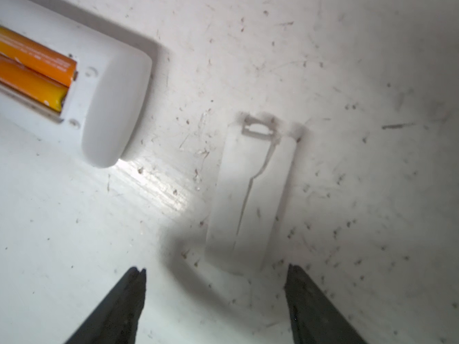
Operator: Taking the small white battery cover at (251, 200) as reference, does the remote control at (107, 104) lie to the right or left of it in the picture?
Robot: left
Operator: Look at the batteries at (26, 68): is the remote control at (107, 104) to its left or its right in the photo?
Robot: right
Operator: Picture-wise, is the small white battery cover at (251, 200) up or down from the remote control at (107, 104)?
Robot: down
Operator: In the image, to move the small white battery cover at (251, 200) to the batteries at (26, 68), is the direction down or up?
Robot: up
